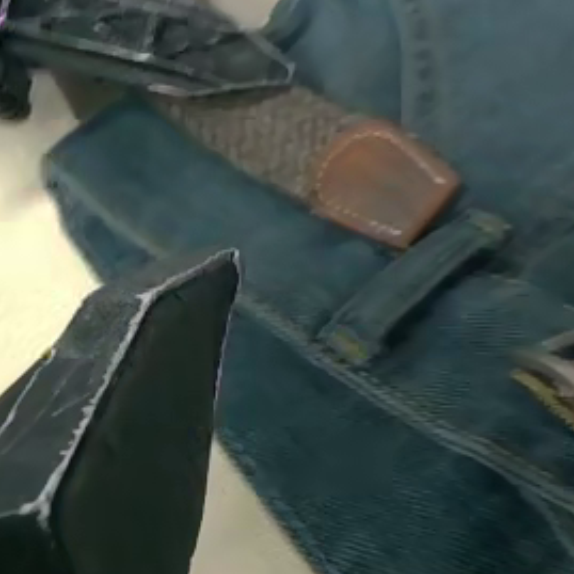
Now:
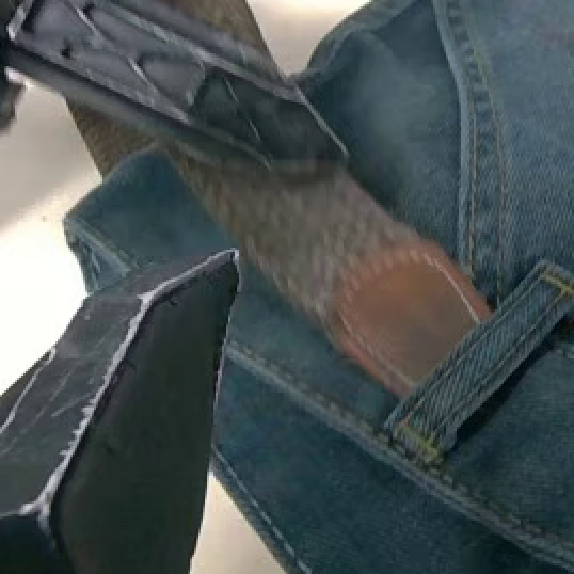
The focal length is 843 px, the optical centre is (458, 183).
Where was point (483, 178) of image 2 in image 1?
[422, 123]
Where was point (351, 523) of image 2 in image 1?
[289, 425]
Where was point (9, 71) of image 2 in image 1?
moved
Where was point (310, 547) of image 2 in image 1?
[253, 445]
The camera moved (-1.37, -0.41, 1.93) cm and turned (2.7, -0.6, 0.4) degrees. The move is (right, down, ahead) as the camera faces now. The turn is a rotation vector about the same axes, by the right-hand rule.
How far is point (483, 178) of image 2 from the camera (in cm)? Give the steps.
Same point in image 1: (422, 123)
Lens distortion: small
Without the rotation = (422, 123) rotated by (-2.7, 0.6, -0.4) degrees = (431, 163)
Parallax in x = 431 - 483 = -52 px
Pixels from centre = 431 - 458 = -27 px
Depth = (focal length * move right - pixels from centre * move ahead) / parallax = (843 * (-1.37) - (-27) * 1.93) / (-52) = (-1154.91 - (-52.11)) / (-52) = -1102.8 / (-52) = 21.2 cm
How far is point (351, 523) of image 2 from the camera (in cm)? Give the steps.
Same point in image 1: (289, 425)
Lens distortion: small
Without the rotation = (289, 425) rotated by (-2.7, 0.6, -0.4) degrees = (298, 469)
Parallax in y = 469 - 523 = -54 px
Pixels from centre = 469 - 183 = 286 px
Depth = (focal length * move down - pixels from centre * move ahead) / parallax = (843 * (-0.41) - 286 * 1.93) / (-54) = (-345.63 - 551.98) / (-54) = -897.61 / (-54) = 16.6 cm
